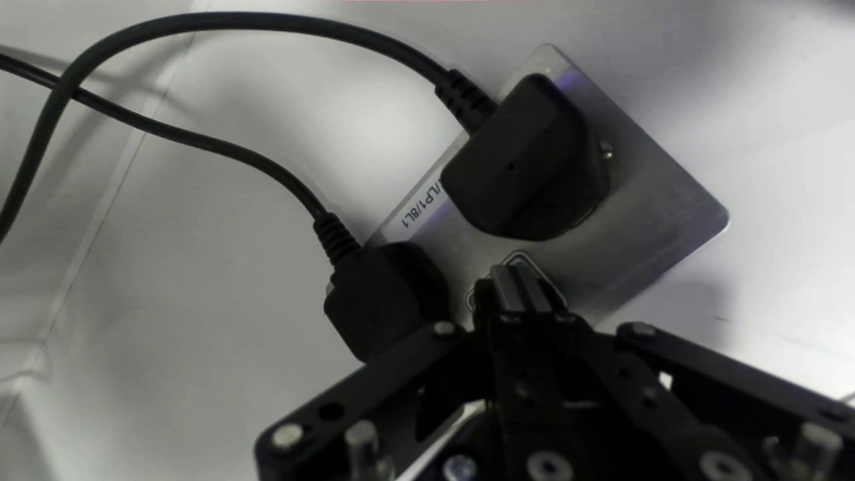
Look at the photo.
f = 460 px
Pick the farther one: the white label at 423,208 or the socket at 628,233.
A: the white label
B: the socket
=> A
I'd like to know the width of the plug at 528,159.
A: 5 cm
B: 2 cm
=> A
